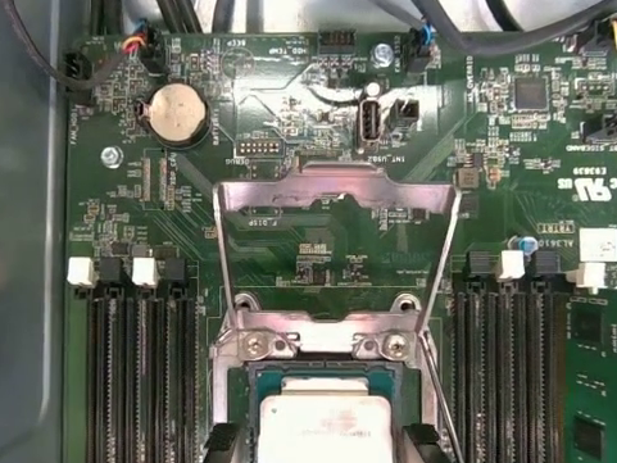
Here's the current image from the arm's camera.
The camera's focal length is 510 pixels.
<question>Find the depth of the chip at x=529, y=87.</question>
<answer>17.6 centimetres</answer>
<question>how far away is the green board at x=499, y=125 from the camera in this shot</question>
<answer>17.6 centimetres</answer>
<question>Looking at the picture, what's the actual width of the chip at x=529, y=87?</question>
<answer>1.1 centimetres</answer>
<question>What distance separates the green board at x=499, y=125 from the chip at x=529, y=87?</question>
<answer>1.7 centimetres</answer>
